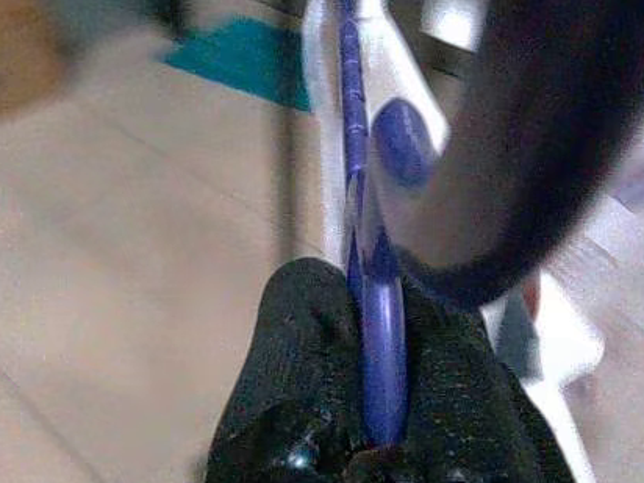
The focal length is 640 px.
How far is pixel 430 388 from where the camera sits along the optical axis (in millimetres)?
69

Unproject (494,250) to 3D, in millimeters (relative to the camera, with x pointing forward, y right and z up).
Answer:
(71, 19, -1)

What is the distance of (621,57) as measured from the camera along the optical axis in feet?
0.204

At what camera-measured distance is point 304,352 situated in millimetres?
72

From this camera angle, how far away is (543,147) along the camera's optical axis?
0.066 meters

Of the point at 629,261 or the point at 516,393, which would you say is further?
the point at 629,261

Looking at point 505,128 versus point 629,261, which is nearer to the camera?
point 505,128

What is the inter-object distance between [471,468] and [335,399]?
0.015 m

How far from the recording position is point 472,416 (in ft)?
0.216

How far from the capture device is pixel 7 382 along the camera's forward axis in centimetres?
97.1

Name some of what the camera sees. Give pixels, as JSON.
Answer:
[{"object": "blue hanger", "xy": [361, 222]}]

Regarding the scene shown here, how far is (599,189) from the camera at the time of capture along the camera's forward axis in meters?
0.068

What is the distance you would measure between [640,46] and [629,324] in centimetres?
45.1

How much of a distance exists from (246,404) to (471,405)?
0.024 metres

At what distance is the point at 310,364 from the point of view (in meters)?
0.070

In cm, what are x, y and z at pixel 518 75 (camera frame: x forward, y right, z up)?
(6.5, 2.0, 1.7)
